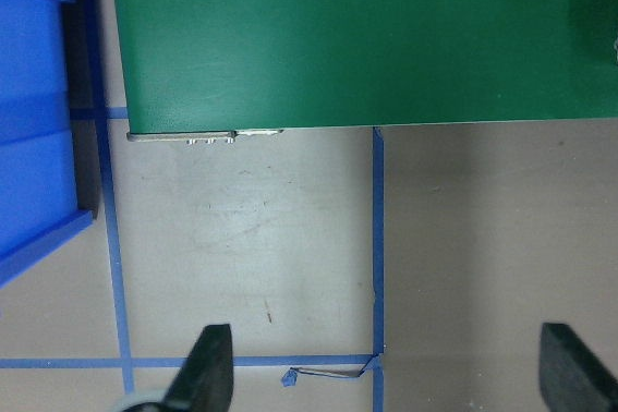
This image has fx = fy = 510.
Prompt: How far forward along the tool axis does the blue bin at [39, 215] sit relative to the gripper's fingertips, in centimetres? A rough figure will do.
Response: Around 22 centimetres.

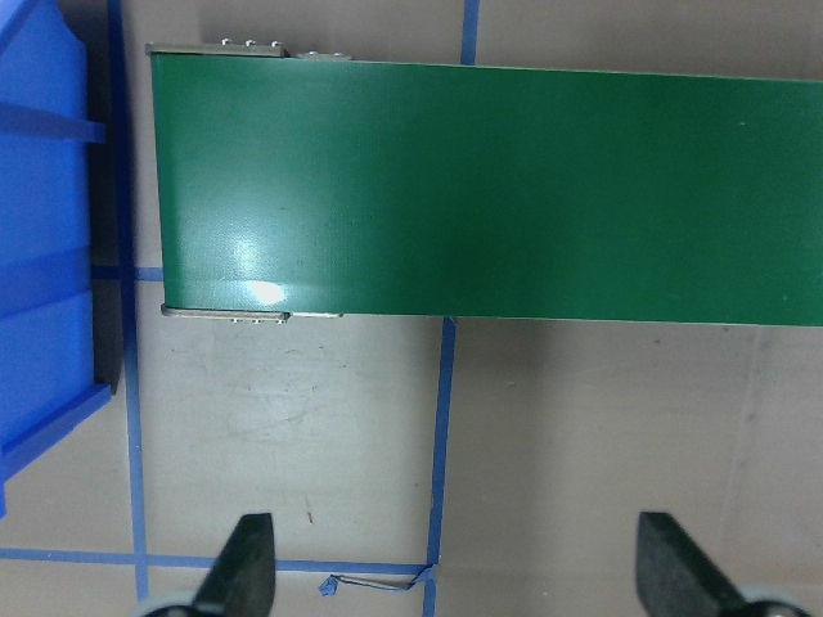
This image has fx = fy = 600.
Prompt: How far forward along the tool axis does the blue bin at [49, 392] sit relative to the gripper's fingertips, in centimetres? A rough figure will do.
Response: Around 23 centimetres.

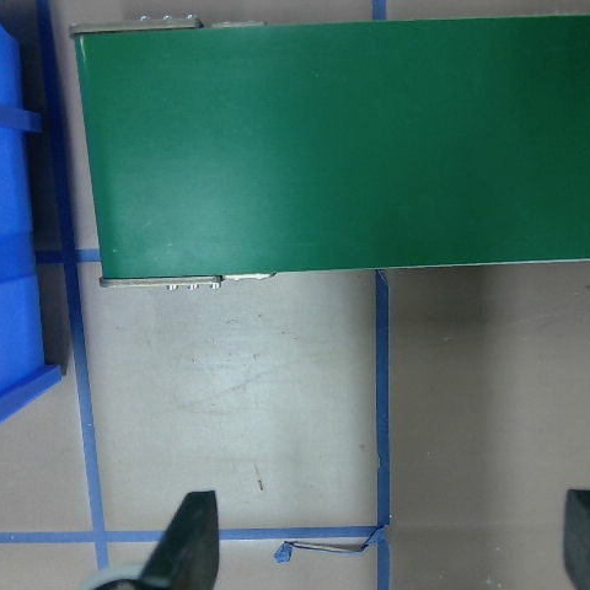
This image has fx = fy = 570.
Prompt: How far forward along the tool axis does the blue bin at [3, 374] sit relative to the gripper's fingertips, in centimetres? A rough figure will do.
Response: Around 23 centimetres.

